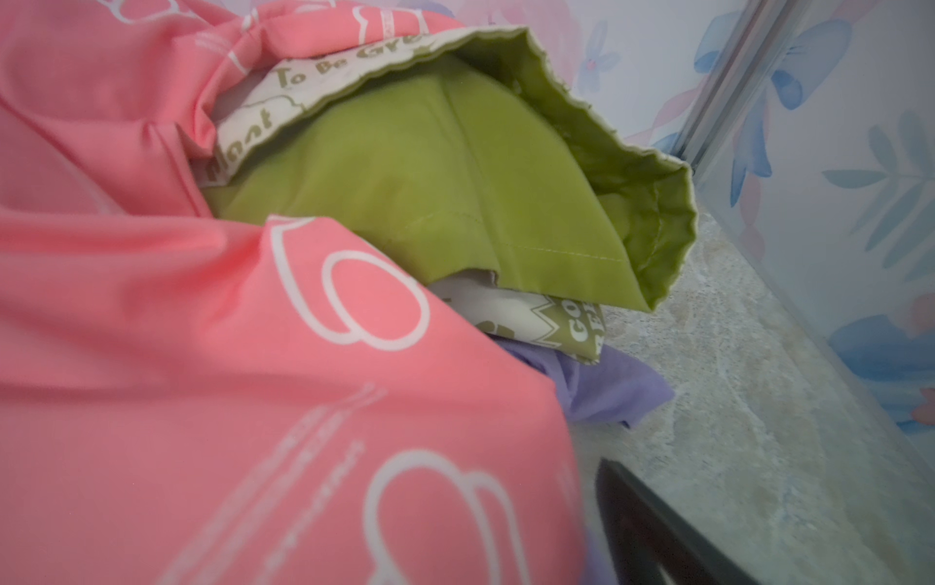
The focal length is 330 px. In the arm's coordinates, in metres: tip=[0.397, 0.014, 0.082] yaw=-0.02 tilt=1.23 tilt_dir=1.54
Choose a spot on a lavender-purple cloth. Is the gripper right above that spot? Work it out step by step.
Lavender-purple cloth: at (611, 391)
Where the gripper would land: (434, 530)
Error right in the image ≈ 0.087 m
Error up in the image ≈ 0.049 m
Image right, in the arm's axes = (cos(yaw), sin(yaw)) = (cos(-0.02), sin(-0.02)) = (1.000, -0.020)
Image up, in the arm's axes = (-sin(yaw), cos(yaw)) = (0.020, 1.000)
Move = error right × image right + error up × image up = 0.087 × (1.000, -0.020) + 0.049 × (0.020, 1.000) = (0.088, 0.047) m
New position = tip + move = (0.397, 0.014) + (0.088, 0.047) = (0.485, 0.061) m
Distance to move = √(0.088² + 0.047²) = 0.100 m
Lined up (within 0.02 m)? 0.100 ≥ 0.02, so no
